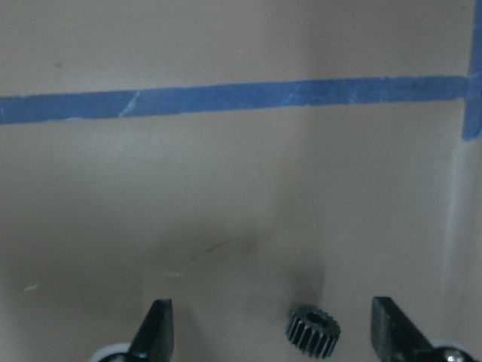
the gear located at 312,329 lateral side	right
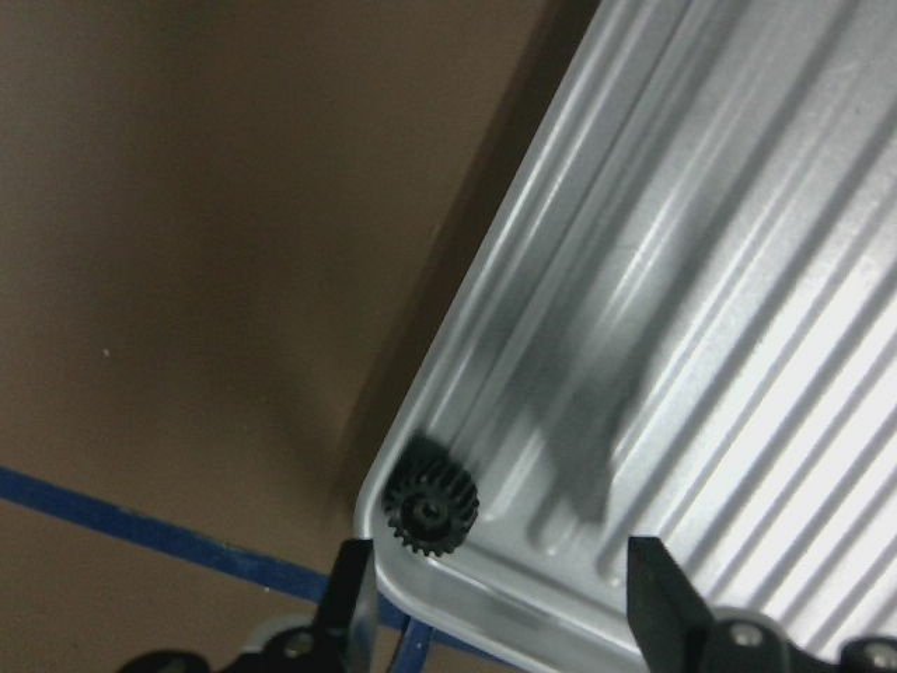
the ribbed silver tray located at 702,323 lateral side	right
